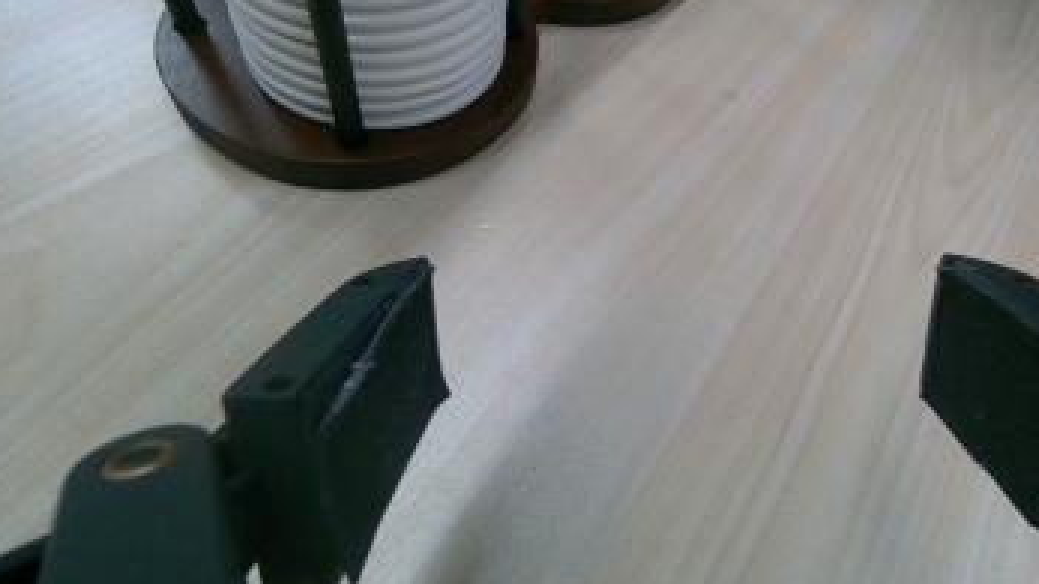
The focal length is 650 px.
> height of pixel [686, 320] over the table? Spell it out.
zero centimetres
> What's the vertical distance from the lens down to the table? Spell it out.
fifteen centimetres
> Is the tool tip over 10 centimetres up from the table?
no
